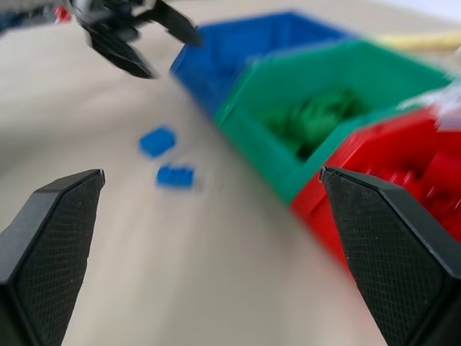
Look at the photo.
object width the small blue block at (160, 140):
2.4 cm
the small blue block at (160, 140) maximum length:
3.4 cm
more distant of the blue bin / the green block at (295, 105):
The blue bin
the small blue block at (160, 140) depth value:
30.6 cm
